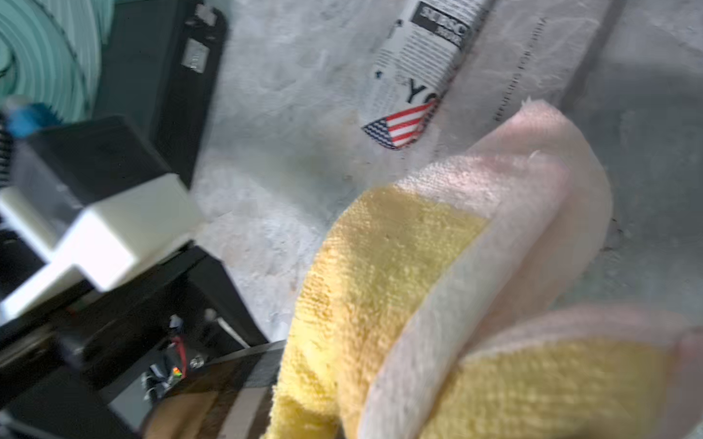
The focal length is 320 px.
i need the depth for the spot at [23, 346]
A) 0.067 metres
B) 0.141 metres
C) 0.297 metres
B
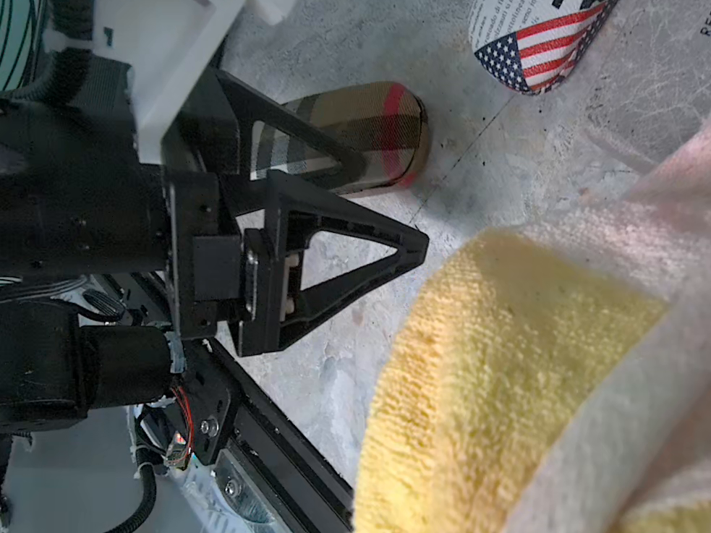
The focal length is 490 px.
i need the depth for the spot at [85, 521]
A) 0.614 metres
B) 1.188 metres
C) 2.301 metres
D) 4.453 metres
A
